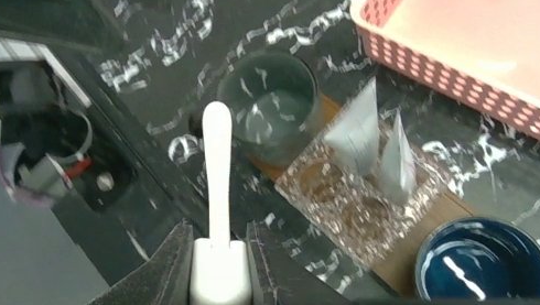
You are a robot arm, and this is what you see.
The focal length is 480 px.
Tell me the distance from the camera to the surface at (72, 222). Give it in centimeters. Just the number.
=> 55.2
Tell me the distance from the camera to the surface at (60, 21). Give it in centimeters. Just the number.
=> 21.3
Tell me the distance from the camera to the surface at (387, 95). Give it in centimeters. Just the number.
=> 51.2
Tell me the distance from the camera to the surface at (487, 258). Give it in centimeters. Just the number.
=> 41.9
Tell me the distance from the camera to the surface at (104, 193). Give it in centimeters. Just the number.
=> 54.7
